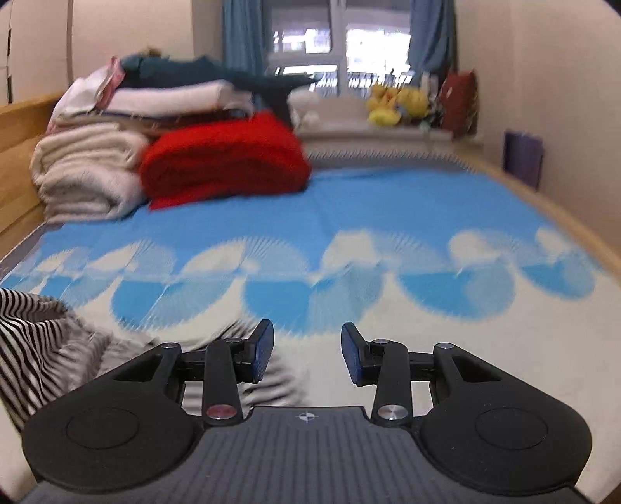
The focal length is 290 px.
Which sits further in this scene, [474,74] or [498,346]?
[474,74]

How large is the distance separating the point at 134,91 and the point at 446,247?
1.161 meters

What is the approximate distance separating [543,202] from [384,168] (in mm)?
648

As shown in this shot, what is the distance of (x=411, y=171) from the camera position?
109.1cm

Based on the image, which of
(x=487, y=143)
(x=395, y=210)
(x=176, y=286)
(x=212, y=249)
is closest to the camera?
(x=176, y=286)

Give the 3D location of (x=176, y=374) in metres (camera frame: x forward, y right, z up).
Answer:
(0.076, -0.039, -0.034)

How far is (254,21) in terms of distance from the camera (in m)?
1.444

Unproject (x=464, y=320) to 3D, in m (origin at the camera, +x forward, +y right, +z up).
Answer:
(0.414, 0.250, -0.097)

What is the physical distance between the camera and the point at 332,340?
1.330ft

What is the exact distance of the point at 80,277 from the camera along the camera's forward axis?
22.00 inches

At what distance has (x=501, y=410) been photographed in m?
0.049

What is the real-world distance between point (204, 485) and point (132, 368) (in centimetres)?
4.9

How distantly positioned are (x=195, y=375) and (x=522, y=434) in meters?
0.091

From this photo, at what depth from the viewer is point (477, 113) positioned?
46.90 inches

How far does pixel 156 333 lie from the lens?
42.0 cm

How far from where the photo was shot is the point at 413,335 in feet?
1.313

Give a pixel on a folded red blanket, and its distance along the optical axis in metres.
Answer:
(225, 163), 0.835 metres

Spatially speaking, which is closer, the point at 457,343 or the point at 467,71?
the point at 457,343
